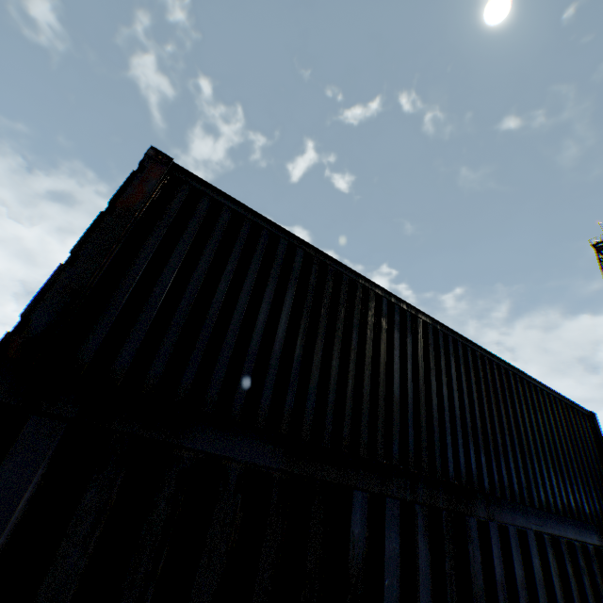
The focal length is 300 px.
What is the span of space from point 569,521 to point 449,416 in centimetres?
196

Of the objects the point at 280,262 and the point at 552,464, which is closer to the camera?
the point at 280,262

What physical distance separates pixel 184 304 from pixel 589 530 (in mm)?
5095

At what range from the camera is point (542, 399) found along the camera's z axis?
718 centimetres

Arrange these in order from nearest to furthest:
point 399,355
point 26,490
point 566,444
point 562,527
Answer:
point 26,490 < point 562,527 < point 399,355 < point 566,444

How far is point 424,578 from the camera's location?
200 centimetres

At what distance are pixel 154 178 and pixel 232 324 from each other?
1988 millimetres

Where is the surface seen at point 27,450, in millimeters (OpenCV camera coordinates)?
(-1116, 609, 1229)

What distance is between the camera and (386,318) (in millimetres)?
5094

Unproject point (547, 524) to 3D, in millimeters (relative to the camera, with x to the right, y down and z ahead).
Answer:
(2408, 2178, 2947)

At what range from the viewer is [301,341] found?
396cm

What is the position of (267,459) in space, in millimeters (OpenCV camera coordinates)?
(-196, 901, 1722)

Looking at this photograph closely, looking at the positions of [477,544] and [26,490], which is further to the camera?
[477,544]

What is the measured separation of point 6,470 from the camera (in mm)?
1177

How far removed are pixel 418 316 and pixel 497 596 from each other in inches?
155

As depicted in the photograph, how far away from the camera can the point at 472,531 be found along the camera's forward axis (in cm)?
239

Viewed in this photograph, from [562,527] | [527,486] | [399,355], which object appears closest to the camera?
[562,527]

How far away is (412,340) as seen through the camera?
529 centimetres

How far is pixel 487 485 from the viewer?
16.1 feet

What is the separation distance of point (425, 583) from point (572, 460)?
737 centimetres

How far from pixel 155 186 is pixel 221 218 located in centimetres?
84

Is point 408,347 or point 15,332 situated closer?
point 15,332

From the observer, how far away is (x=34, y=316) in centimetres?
251
